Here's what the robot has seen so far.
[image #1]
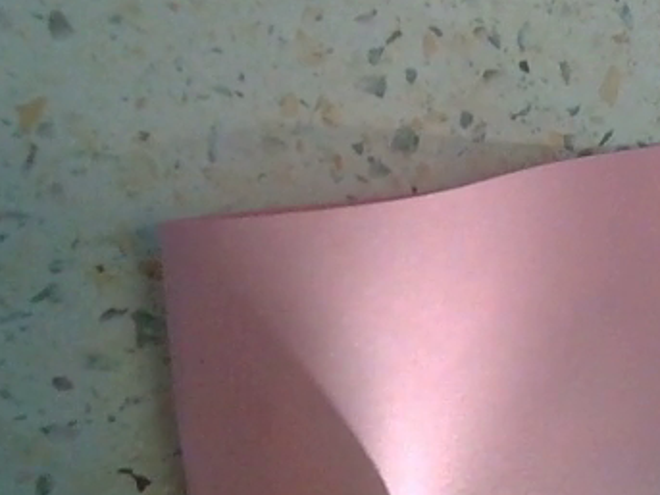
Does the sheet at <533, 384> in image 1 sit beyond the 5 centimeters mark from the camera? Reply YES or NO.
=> YES
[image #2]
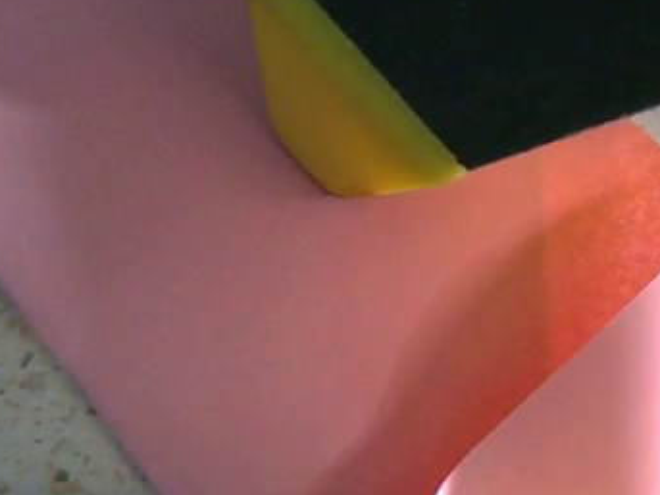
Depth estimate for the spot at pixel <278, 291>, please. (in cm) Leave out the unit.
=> 11.7
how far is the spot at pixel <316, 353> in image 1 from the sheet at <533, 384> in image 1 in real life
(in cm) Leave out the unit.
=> 3.2
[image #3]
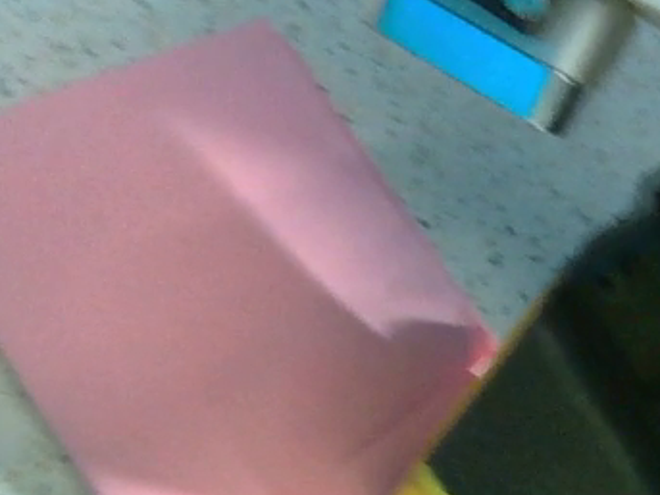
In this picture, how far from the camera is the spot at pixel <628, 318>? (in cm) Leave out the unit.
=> 11.2
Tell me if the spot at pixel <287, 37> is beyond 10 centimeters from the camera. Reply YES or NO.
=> YES
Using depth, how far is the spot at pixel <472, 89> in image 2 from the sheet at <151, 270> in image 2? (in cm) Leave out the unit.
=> 5.9
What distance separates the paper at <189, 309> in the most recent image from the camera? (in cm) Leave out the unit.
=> 17.5
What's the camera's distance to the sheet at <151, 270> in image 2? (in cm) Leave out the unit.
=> 11.7
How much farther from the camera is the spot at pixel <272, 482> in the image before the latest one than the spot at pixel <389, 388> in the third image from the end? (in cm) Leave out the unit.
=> 2.2
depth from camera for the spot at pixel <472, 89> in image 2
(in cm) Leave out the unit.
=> 8.1
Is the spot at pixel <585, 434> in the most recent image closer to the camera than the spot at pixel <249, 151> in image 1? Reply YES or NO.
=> NO
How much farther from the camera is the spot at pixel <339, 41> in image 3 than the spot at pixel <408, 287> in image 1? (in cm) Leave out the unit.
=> 12.6
